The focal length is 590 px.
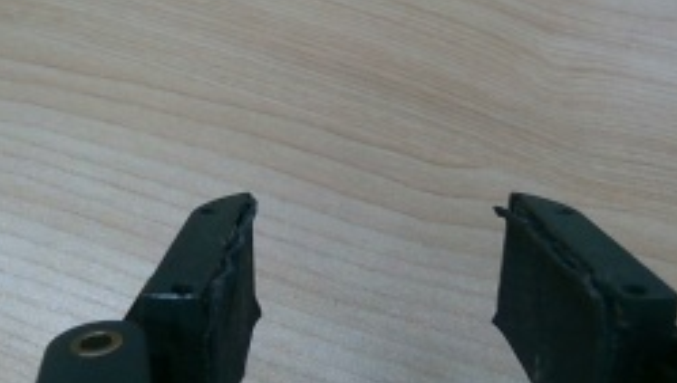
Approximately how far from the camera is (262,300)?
0.146 meters

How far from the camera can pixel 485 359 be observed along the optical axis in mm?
142

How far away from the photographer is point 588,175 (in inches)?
6.74

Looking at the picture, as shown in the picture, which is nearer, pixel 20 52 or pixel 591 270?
pixel 591 270

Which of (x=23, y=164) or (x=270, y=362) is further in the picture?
(x=23, y=164)

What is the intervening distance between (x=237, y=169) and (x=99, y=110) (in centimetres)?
4.7

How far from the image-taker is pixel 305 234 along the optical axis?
15.6 cm

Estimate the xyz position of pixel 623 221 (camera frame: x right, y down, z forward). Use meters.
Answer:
(0.079, 0.008, 0.164)

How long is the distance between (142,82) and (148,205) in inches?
1.73

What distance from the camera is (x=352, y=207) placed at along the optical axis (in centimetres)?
16.1

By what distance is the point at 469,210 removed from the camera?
0.163 m

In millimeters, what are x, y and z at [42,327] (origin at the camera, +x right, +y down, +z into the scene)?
(-71, 33, 140)

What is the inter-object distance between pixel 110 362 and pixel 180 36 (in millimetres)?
148

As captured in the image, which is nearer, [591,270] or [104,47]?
[591,270]

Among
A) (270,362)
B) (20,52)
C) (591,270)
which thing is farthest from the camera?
(20,52)

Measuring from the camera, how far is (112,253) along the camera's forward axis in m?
0.151

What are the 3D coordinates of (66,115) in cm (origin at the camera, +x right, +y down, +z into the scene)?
(-8.0, -2.2, 17.3)

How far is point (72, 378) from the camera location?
6.0cm

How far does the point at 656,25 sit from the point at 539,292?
0.156 meters

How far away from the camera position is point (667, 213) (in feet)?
0.545

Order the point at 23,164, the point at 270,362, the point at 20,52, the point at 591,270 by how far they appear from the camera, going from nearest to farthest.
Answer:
the point at 591,270 → the point at 270,362 → the point at 23,164 → the point at 20,52

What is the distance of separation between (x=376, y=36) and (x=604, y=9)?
0.269ft
